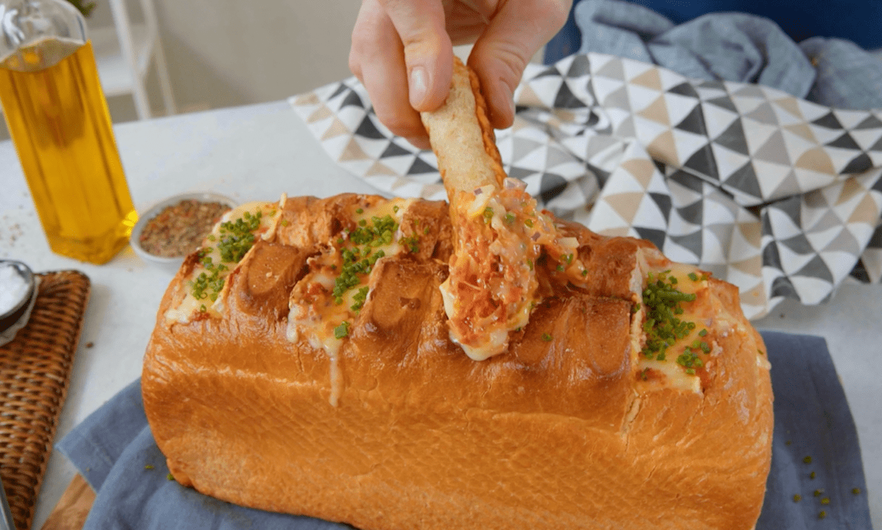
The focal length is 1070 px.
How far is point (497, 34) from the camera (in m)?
0.496
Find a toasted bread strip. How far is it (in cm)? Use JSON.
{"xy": [464, 137], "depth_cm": 41.1}
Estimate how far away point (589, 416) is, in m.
0.395
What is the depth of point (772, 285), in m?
0.582
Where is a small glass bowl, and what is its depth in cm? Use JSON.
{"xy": [154, 212], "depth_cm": 60.6}
